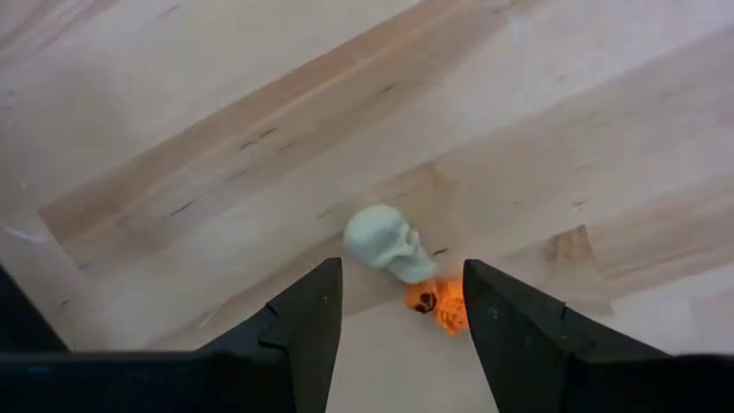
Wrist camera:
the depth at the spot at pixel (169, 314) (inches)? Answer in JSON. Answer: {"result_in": 6.2}
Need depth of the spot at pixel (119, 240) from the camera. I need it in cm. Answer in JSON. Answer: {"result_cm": 14.8}
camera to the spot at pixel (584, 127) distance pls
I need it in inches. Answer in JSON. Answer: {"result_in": 4.8}
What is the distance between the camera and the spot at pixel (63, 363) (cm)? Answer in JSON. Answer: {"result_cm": 3.5}
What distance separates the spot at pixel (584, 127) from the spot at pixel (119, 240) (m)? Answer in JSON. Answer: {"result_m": 0.178}
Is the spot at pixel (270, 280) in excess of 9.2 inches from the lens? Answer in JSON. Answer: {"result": false}
